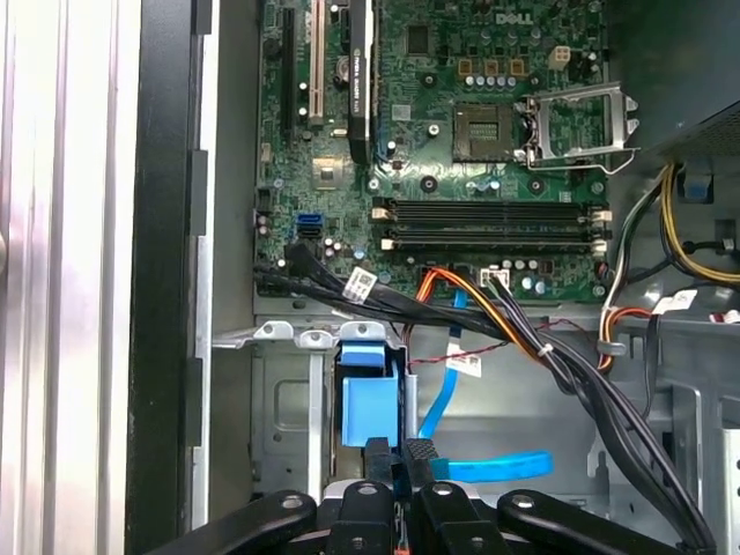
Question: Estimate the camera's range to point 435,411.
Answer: Roughly 26.3 centimeters

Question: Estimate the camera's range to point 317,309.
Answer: Roughly 32.5 centimeters

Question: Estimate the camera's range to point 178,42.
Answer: Roughly 16.4 centimeters

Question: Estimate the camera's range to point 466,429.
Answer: Roughly 33.1 centimeters

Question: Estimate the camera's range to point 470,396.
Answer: Roughly 33.2 centimeters

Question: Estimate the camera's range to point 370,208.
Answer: Roughly 32.0 centimeters

